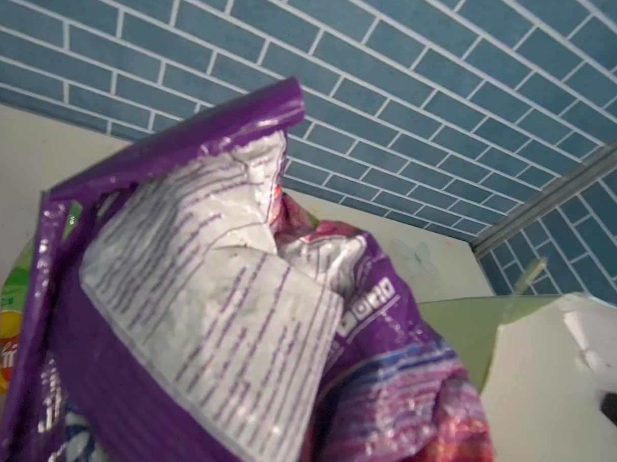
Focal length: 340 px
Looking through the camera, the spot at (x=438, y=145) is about 68 cm away.
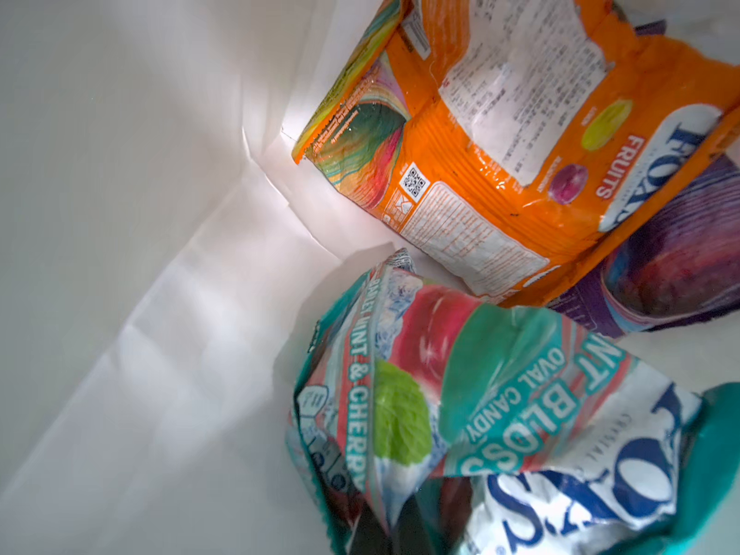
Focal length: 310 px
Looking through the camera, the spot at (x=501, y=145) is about 13 cm away.
